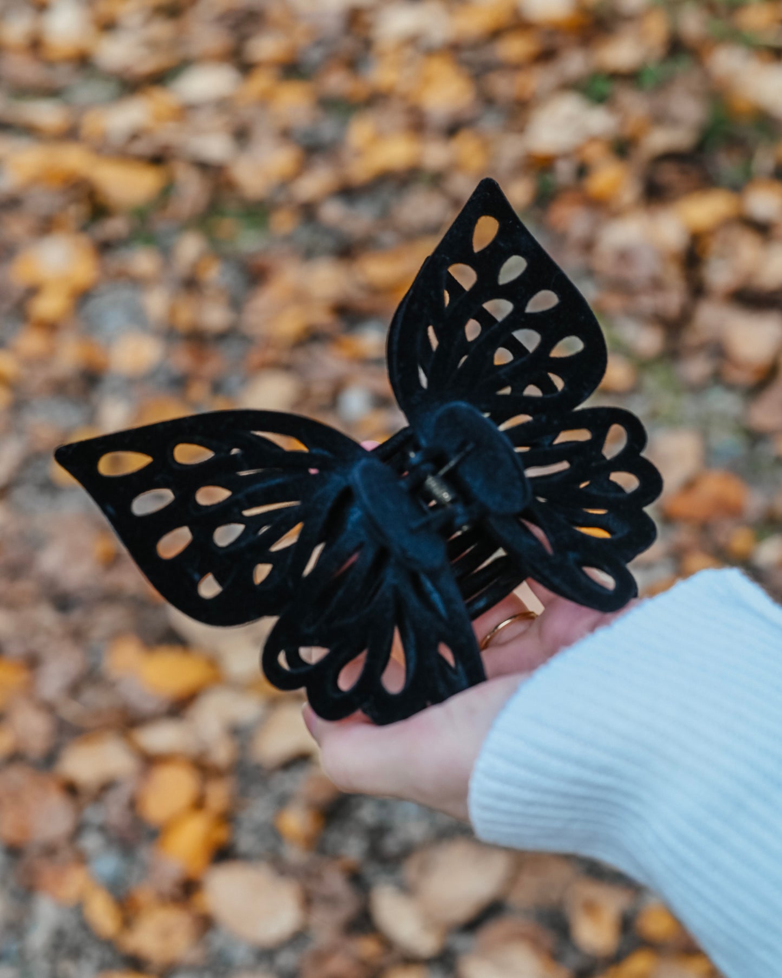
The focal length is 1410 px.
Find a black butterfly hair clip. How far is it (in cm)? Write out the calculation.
Pixel: (408, 488)
Edge pixels: (168, 600), (603, 371)
Size in the image = √((603 − 168)² + (600 − 371)²) = 492 px
True size ≈ 11.9 cm
Distance = focal length × true size / size in the image = 1410 × 11.9 / 492 = 34.1 cm
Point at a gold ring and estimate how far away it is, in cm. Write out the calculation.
Pixel: (504, 624)
Edge pixels: (480, 644), (534, 611)
Size in the image = √((534 − 480)² + (644 − 611)²) = 63 px
True size ≈ 1.7 cm
Distance = focal length × true size / size in the image = 1410 × 1.7 / 63 = 38.0 cm
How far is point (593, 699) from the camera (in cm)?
32.3
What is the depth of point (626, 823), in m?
0.33
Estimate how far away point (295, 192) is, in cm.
52.1
